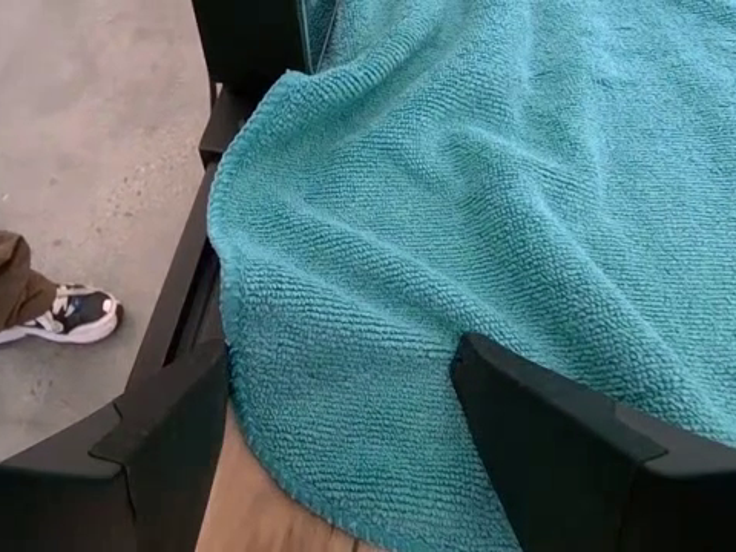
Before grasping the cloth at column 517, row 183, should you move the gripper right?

yes

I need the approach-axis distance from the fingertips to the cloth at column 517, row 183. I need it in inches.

1.3

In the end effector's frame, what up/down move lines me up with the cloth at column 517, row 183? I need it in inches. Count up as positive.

1.3

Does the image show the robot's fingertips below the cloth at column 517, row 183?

yes

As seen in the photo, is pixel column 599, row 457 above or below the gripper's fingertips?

below

